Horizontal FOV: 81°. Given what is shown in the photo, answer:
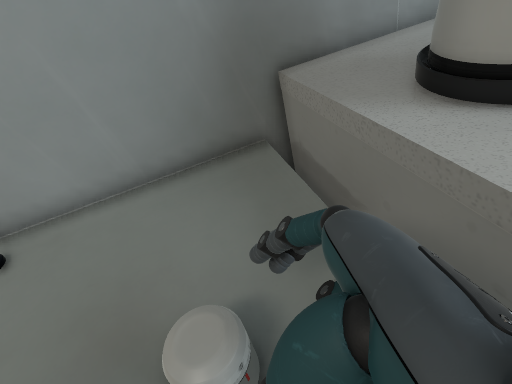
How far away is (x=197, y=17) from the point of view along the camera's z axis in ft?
1.372

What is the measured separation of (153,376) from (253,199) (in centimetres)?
23.6

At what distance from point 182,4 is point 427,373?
0.467 m

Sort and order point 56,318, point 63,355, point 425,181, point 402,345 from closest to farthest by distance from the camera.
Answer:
point 402,345 < point 425,181 < point 63,355 < point 56,318

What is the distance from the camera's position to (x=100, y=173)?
486 mm

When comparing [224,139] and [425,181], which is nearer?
[425,181]

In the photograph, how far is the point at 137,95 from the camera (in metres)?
0.445

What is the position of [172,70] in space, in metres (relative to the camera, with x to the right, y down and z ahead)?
(-0.123, -0.178, 0.443)

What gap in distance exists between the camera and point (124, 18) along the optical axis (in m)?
0.392

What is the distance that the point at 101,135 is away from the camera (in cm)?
45.7

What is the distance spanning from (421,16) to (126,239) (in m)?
0.610

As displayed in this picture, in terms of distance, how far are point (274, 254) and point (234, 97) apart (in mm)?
357

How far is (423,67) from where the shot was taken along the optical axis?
0.321 metres

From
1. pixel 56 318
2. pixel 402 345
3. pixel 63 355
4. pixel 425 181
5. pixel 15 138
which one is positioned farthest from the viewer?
pixel 15 138

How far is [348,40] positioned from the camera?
1.667 feet

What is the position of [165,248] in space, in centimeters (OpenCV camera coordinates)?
(-11.5, 7.2, 38.3)

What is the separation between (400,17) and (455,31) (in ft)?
0.939

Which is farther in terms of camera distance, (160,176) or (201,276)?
(160,176)

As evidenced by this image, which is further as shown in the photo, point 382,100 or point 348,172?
point 348,172

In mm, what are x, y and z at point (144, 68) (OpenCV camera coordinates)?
(-159, -176, 429)

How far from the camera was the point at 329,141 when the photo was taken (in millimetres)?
411

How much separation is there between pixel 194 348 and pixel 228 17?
0.422m

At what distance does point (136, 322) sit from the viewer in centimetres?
30.6
